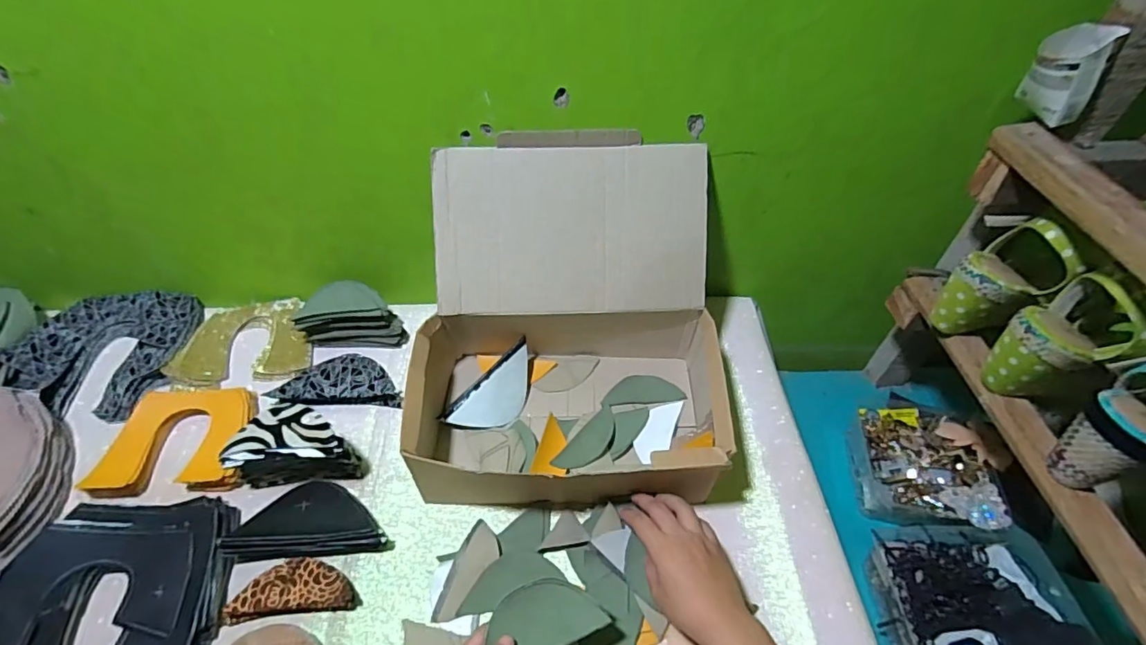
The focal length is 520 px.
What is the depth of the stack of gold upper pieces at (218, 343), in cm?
70.4
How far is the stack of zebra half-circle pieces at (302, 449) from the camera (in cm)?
56.8
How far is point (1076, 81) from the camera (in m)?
0.47
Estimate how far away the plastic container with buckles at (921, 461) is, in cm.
69.0
